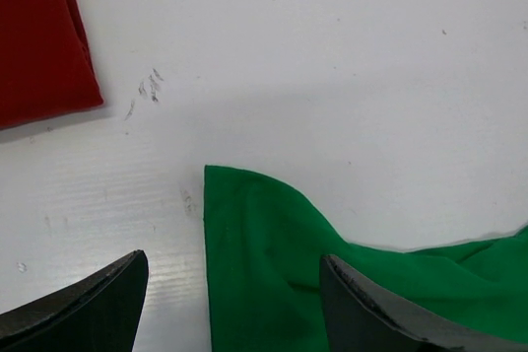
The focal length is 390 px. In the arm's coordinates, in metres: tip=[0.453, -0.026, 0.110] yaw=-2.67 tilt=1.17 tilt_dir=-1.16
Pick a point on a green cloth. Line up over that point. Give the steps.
Green cloth: at (498, 287)
Spot straight below the gripper: (216, 284)
Gap right in the picture ≈ 0.190 m
Gap up in the picture ≈ 0.003 m
Picture right, in the arm's axes = (cos(yaw), sin(yaw)) = (cos(-2.67), sin(-2.67)) = (-0.891, -0.454)
Picture up, in the arm's axes = (-sin(yaw), cos(yaw)) = (0.454, -0.891)
Move = gap right × picture right + gap up × picture up = 0.190 × (-0.891, -0.454) + 0.003 × (0.454, -0.891) = (-0.168, -0.089) m
New position = tip + move = (0.453, -0.026) + (-0.168, -0.089) = (0.285, -0.115) m
Length of the move = √((-0.168)² + (-0.089)²) = 0.190 m
Lined up already (within 0.02 m)? 0.190 ≥ 0.02, so no
